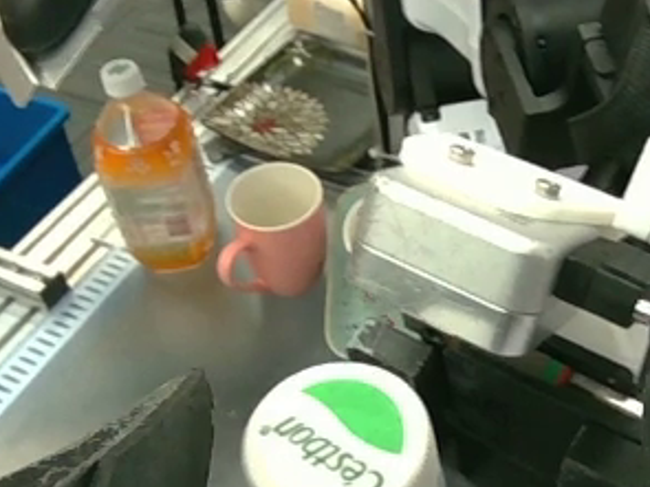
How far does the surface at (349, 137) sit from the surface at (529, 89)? Around 65.1 cm.
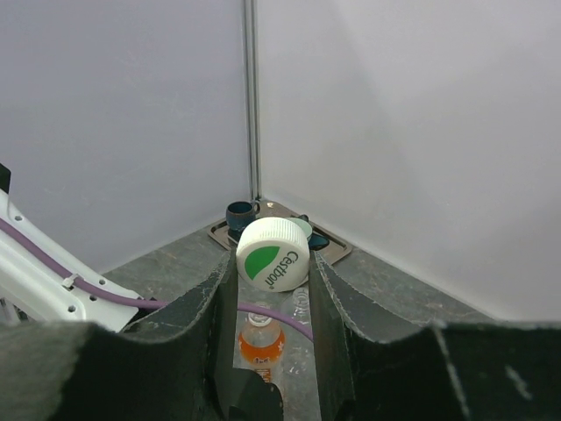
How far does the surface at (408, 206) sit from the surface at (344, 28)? Around 42.7 cm.
